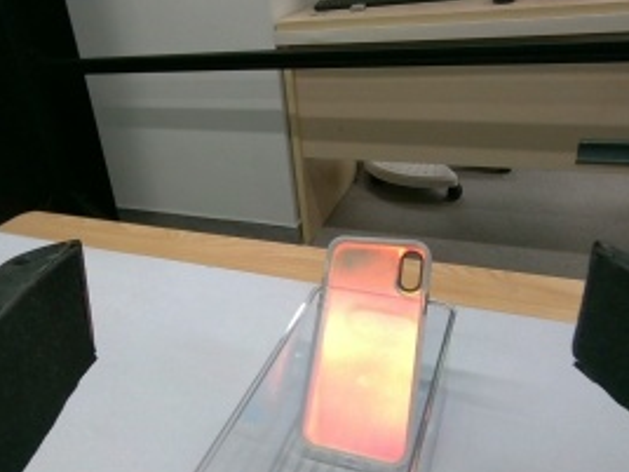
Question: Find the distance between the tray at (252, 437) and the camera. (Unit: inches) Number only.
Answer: 11.6

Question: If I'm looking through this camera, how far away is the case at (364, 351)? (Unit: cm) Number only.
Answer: 34.3

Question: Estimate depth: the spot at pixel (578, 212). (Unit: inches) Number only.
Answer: 73.3

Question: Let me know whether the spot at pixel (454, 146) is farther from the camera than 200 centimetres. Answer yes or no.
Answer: no

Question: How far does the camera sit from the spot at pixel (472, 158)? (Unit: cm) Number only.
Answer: 146.9

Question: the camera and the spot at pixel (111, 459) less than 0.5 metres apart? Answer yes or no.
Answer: yes

